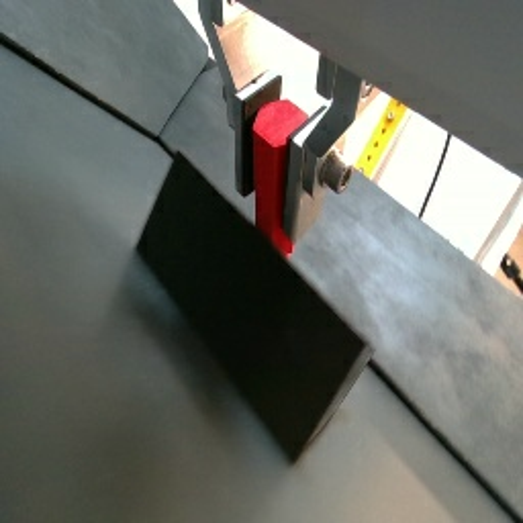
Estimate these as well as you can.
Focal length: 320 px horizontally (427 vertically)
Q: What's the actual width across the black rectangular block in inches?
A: 1.9 inches
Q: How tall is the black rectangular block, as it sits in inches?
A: 1.8 inches
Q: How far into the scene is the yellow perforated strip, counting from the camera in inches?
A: 20.2 inches
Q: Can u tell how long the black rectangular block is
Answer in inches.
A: 4.6 inches
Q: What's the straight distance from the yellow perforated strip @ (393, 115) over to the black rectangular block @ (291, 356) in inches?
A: 19.0 inches
